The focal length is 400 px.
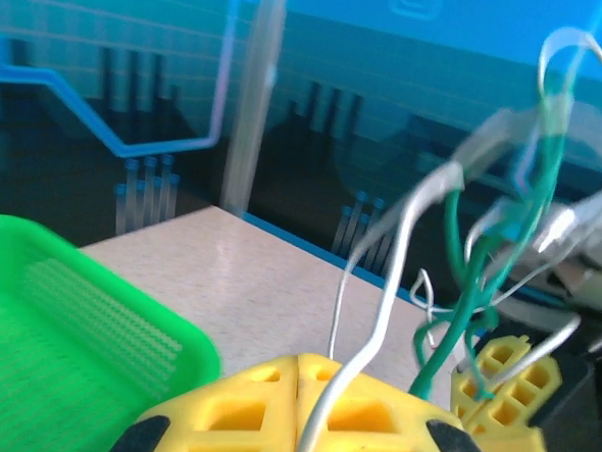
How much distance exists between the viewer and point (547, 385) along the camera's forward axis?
181 millimetres

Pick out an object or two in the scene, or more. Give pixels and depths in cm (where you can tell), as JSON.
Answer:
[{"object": "green basket", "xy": [58, 323], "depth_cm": 43.0}, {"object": "pale wire", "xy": [385, 318]}]

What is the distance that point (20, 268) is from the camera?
453 mm

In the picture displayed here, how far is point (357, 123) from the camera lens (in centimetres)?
72.2

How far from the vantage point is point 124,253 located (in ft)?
2.027

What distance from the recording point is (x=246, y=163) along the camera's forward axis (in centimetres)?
84.1

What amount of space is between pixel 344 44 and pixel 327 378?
2.338 ft

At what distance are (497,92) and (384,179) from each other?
22.2cm

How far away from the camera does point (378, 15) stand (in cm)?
65.8

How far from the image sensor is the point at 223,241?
2.401 ft

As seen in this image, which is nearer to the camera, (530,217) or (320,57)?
(530,217)

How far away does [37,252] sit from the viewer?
439mm

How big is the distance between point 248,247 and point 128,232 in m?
0.211

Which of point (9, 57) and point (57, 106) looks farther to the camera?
point (57, 106)

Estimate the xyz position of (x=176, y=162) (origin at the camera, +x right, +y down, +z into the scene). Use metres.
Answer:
(-0.225, -0.114, 0.709)

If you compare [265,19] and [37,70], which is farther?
[265,19]

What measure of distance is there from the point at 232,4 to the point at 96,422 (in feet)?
2.129

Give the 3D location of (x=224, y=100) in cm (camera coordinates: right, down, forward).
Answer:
(-14.5, -23.9, 75.6)
